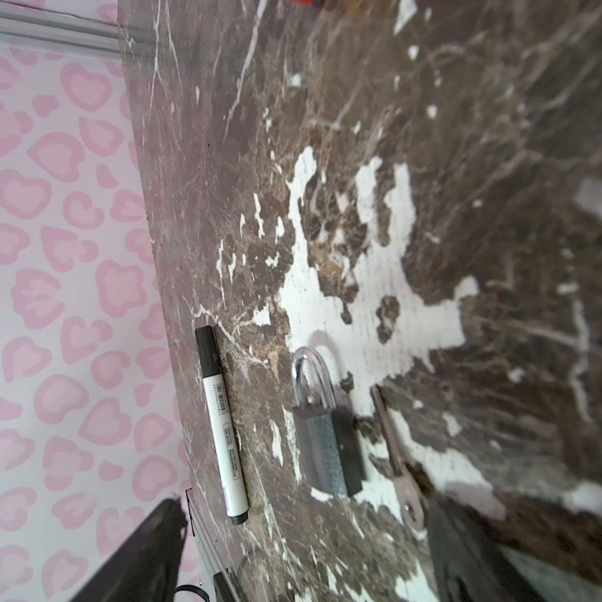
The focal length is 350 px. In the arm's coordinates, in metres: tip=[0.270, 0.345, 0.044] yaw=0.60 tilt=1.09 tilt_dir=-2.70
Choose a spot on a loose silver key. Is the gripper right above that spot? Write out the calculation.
Loose silver key: pixel (395, 453)
Spot straight below the gripper: (399, 472)
Error right in the image ≈ -0.002 m
Error up in the image ≈ 0.005 m
Image right, in the arm's axes = (cos(yaw), sin(yaw)) = (cos(0.60), sin(0.60)) = (0.825, 0.565)
Image up, in the arm's axes = (-sin(yaw), cos(yaw)) = (-0.565, 0.825)
Move = error right · image right + error up · image up = -0.002 · (0.825, 0.565) + 0.005 · (-0.565, 0.825) = (-0.004, 0.003) m
Goal = tip + move = (0.270, 0.345) + (-0.004, 0.003) = (0.266, 0.348) m
Distance to move = √((-0.004)² + 0.003²) = 0.005 m
Lined up (within 0.02 m)? 0.005 < 0.02, so yes
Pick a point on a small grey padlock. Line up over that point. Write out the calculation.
Small grey padlock: pixel (327, 437)
Spot straight below the gripper: (399, 472)
Error right in the image ≈ -0.024 m
Error up in the image ≈ 0.001 m
Image right, in the arm's axes = (cos(yaw), sin(yaw)) = (cos(0.60), sin(0.60)) = (0.825, 0.565)
Image up, in the arm's axes = (-sin(yaw), cos(yaw)) = (-0.565, 0.825)
Move = error right · image right + error up · image up = -0.024 · (0.825, 0.565) + 0.001 · (-0.565, 0.825) = (-0.020, -0.013) m
Goal = tip + move = (0.270, 0.345) + (-0.020, -0.013) = (0.250, 0.332) m
Distance to move = √((-0.020)² + (-0.013)²) = 0.024 m
Already lined up (within 0.02 m)? 0.024 ≥ 0.02, so no
